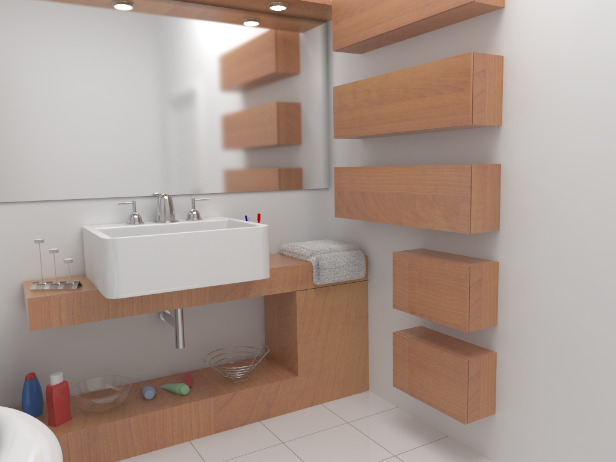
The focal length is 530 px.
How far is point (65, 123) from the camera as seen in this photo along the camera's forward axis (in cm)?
225

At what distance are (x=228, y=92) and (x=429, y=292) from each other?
1363mm

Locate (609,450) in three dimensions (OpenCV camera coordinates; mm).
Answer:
(944, 690, 1673)

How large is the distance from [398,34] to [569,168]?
933 millimetres

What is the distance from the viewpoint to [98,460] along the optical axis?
6.91 feet

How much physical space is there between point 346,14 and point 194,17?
71 cm

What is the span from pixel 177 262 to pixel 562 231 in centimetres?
135

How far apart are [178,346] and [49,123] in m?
1.09

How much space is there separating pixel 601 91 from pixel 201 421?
1.96 metres

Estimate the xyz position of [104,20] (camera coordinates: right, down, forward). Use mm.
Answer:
(-873, -904, 2293)

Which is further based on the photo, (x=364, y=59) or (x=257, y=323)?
(x=257, y=323)

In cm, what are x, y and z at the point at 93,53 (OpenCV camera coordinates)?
(-92, -76, 228)

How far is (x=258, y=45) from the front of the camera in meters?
2.66

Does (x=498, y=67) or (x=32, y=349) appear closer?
(x=498, y=67)

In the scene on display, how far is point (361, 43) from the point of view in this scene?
7.84 feet

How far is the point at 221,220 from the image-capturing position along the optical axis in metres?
2.51

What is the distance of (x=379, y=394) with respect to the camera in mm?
2693

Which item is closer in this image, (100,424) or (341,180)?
(100,424)

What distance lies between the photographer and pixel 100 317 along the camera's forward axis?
2.06 metres

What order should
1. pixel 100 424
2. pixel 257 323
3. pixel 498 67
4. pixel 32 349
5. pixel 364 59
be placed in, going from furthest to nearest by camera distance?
pixel 257 323 → pixel 364 59 → pixel 32 349 → pixel 100 424 → pixel 498 67

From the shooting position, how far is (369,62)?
2.56 meters

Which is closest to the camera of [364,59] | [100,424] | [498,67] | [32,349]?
[498,67]

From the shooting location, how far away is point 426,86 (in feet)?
6.60
